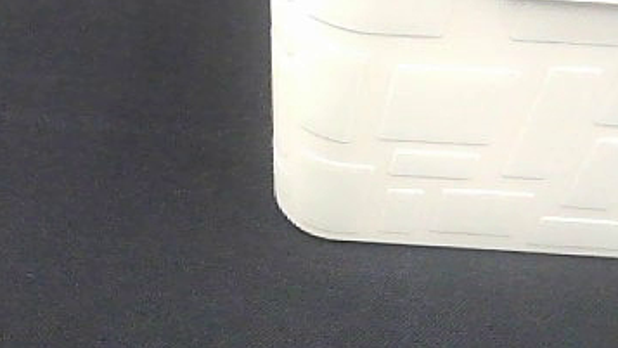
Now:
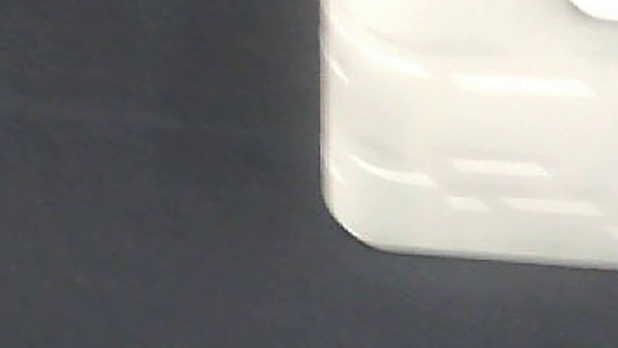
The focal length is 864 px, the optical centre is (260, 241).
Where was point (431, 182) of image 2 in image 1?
[376, 170]
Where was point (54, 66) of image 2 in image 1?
[7, 73]
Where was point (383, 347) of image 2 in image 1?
[333, 336]
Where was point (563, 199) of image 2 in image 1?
[500, 185]
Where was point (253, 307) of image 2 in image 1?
[206, 300]
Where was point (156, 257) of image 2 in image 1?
[110, 254]
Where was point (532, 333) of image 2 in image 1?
[475, 320]
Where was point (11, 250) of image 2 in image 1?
out of view
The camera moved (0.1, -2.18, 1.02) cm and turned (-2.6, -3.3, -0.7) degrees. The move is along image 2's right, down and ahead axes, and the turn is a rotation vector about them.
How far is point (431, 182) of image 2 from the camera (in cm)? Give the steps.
In image 1: (376, 170)
Lens distortion: small
Corrected for the turn = (376, 170) rotated by (2.6, 3.3, 0.7) degrees = (429, 131)
Parallax in y = 131 - 182 = -51 px
Pixels from centre = 131 - 241 = -110 px
Depth = (focal length * move down - pixels from centre * move ahead) / parallax = (864 * (-2.18) - (-110) * 1.02) / (-51) = (-1883.52 - (-112.2)) / (-51) = -1771.32 / (-51) = 34.7 cm
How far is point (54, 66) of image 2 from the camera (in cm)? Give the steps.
In image 1: (7, 73)
Lens distortion: small
Corrected for the turn = (7, 73) rotated by (2.6, 3.3, 0.7) degrees = (60, 32)
Parallax in y = 32 - 66 = -34 px
Pixels from centre = 32 - 241 = -209 px
Depth = (focal length * move down - pixels from centre * move ahead) / parallax = (864 * (-2.18) - (-209) * 1.02) / (-34) = (-1883.52 - (-213.18)) / (-34) = -1670.34 / (-34) = 49.1 cm
